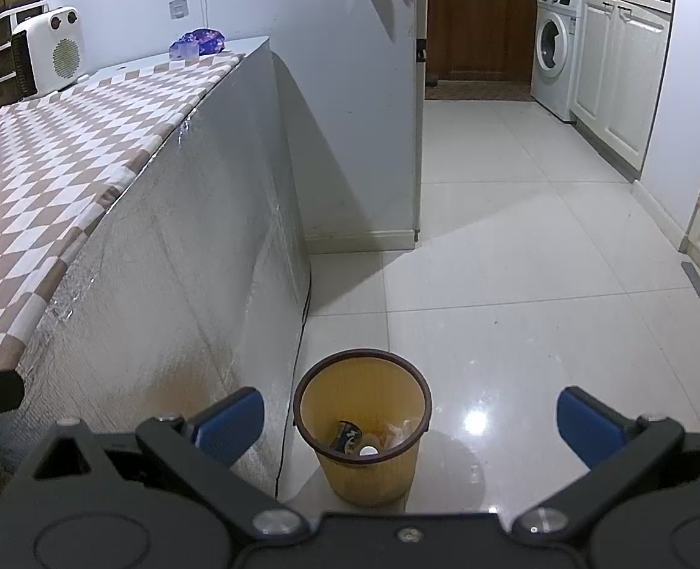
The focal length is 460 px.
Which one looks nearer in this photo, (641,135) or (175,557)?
(175,557)

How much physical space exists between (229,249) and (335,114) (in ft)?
2.312

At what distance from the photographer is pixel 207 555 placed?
0.047m

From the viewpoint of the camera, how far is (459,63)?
9.943 feet

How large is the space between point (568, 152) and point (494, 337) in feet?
4.764

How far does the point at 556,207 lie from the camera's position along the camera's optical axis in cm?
172.6

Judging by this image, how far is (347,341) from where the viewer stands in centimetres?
126.3

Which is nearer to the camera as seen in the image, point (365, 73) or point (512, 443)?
point (512, 443)

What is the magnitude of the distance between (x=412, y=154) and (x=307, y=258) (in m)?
0.458

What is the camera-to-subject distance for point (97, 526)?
0.162 ft

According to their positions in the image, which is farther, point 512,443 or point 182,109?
point 512,443

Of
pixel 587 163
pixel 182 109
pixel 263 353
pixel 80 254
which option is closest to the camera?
pixel 80 254

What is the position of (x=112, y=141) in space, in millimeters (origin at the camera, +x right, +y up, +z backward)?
(-331, 191, -542)

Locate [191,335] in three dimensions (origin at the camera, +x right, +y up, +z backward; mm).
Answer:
(-211, -67, -574)

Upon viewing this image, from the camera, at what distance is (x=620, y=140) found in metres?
1.865

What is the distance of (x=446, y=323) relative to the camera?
4.220 feet

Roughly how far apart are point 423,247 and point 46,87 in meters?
1.307

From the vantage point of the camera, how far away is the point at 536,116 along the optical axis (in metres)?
2.568

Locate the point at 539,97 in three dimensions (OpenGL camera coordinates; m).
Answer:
(1.268, 1.294, -2.736)

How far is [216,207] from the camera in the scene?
0.690 metres

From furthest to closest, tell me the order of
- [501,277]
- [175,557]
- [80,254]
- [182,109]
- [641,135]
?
[641,135]
[501,277]
[182,109]
[80,254]
[175,557]

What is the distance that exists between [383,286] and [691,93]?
137.0 cm

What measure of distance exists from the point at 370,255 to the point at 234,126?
2.776 feet
